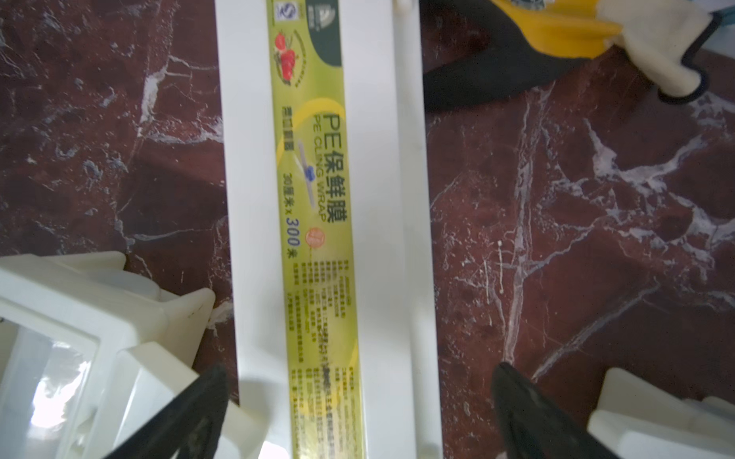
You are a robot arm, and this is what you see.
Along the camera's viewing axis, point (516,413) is 8 cm out.
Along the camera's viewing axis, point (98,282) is 14 cm out.
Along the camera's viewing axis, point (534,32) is 17 cm out.
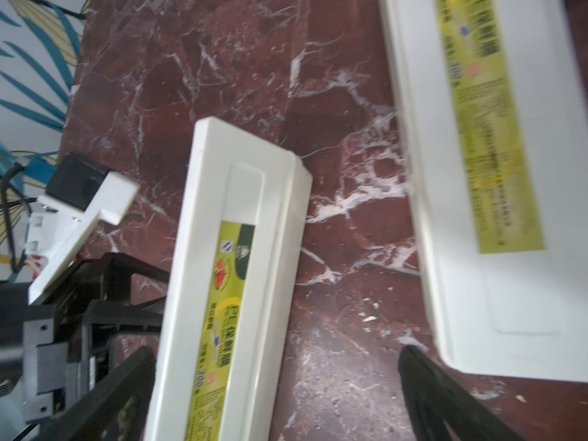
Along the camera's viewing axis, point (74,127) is 44 cm out.
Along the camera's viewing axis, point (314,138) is 29 cm out.
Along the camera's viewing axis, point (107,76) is 41 cm out.
